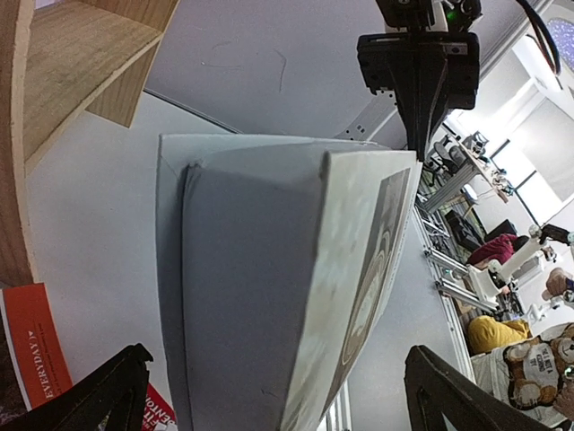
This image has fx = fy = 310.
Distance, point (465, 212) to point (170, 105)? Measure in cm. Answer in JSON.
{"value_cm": 453.6}
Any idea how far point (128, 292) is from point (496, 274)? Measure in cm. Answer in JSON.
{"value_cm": 110.0}
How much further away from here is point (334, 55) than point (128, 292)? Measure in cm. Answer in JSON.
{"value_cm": 30.5}
